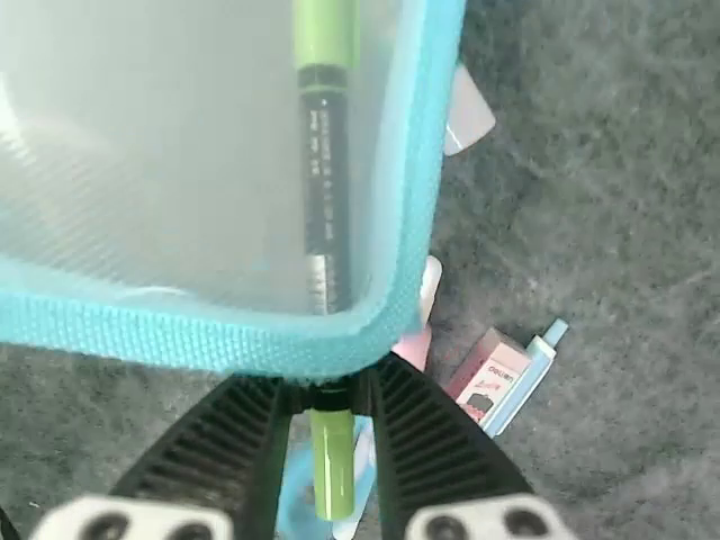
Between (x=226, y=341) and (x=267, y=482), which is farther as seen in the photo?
(x=226, y=341)

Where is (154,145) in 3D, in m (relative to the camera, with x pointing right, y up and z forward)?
(-0.058, 0.034, 0.137)

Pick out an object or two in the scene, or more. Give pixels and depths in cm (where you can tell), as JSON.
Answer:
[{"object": "pink eraser", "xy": [488, 365], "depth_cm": 19.5}, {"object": "pouch", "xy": [170, 170], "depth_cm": 13.6}, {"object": "green pen", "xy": [324, 203]}]

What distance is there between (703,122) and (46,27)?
210 mm

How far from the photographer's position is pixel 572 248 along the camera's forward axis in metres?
0.194

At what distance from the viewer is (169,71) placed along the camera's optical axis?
0.461 feet

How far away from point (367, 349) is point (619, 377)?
0.151 m

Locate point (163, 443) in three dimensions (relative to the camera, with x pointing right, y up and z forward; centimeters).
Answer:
(-3.6, -3.0, 8.7)

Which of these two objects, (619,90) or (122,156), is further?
(619,90)

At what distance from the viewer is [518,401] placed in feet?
0.684

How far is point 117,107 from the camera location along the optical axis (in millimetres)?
138

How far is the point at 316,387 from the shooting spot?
0.120 meters

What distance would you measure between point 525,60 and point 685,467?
192 mm

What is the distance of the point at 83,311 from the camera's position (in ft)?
0.374

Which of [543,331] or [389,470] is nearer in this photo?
[389,470]

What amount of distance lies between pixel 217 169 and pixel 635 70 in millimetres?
141

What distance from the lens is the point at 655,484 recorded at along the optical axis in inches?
9.12

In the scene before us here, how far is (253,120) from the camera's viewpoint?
0.138m
